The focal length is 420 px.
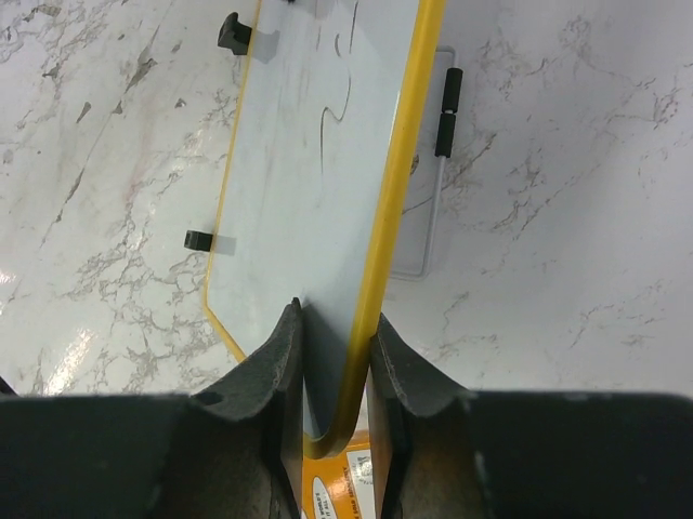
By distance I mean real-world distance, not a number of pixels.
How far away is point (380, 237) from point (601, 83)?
0.223 m

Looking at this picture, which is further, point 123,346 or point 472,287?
point 123,346

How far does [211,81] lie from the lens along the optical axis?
1.074ft

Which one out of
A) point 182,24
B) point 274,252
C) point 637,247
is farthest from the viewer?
point 182,24

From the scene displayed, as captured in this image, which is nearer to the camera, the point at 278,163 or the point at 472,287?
the point at 278,163

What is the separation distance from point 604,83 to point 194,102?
0.940 feet

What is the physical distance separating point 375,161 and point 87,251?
333 mm

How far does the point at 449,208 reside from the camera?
0.276m

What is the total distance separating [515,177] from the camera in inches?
10.42

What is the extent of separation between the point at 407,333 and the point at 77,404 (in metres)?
0.259

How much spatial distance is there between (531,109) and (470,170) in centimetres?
5.1

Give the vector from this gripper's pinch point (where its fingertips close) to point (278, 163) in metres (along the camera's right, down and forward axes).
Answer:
(-0.028, -0.065, 0.043)

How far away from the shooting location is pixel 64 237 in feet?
1.210

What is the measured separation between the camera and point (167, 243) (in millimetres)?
338

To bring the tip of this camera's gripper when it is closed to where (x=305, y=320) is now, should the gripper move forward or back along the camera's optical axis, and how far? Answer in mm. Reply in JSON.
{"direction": "back", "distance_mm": 20}

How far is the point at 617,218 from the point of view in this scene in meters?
0.249

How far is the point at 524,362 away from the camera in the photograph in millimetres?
263

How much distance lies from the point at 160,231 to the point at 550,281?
0.947 feet

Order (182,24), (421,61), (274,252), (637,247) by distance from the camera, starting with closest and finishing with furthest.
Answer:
(421,61) → (274,252) → (637,247) → (182,24)

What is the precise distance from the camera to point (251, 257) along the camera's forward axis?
209mm

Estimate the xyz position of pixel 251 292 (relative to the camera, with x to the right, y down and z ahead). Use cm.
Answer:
(-4.4, 1.5, 20.2)

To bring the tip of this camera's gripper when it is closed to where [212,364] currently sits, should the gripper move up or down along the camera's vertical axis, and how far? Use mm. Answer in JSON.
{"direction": "down", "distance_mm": 60}

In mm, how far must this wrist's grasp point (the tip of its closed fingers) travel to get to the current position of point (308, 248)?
28

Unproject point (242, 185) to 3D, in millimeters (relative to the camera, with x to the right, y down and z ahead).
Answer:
(-58, -43, 241)

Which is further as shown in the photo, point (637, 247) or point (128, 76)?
point (128, 76)

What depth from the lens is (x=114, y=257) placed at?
0.353 metres

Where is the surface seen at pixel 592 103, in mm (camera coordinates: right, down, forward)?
(150, -95, 253)
